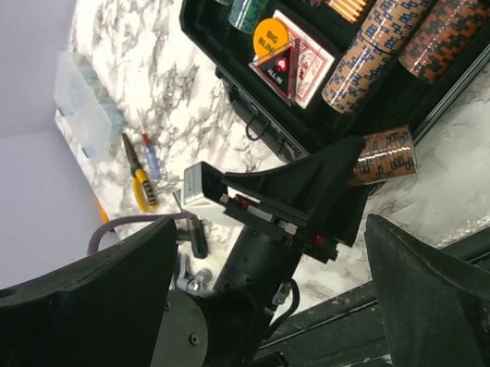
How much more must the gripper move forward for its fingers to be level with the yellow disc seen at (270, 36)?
29.2 cm in the pointing direction.
